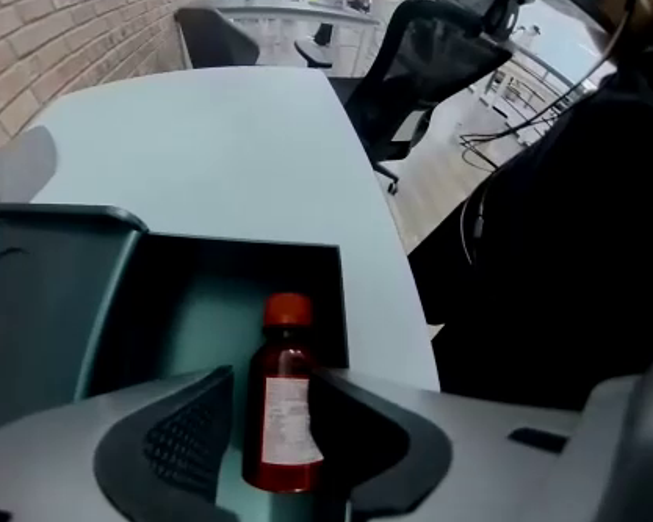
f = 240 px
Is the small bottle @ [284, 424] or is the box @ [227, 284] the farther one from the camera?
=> the box
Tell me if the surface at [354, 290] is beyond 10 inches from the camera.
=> no
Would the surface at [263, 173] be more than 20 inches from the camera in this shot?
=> no
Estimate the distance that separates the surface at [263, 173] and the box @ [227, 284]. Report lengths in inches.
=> 5.3 inches
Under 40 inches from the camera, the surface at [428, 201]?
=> no
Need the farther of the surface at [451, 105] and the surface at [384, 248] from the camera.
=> the surface at [451, 105]
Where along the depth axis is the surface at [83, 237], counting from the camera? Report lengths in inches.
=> 3.6 inches
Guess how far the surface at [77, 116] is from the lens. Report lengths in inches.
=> 8.8 inches
